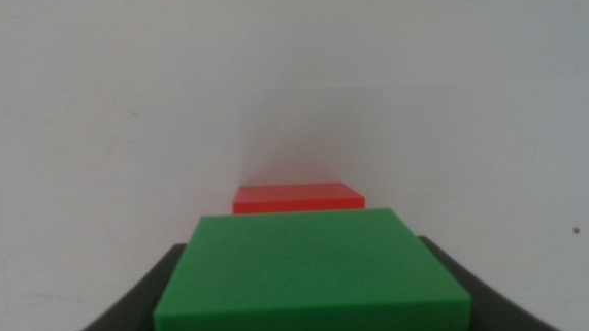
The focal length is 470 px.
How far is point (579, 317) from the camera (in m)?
0.235
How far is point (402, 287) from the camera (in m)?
0.095
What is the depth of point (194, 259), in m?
0.109
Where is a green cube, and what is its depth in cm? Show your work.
Position in the image: (323, 277)
Endpoints: (172, 276), (451, 276)
Size in pixels = 451 − 172 = 279 px
Physical size ≈ 5.5 cm
Depth = focal length × physical size ÷ size in pixels = 470 × 5.5 ÷ 279 = 9.3 cm
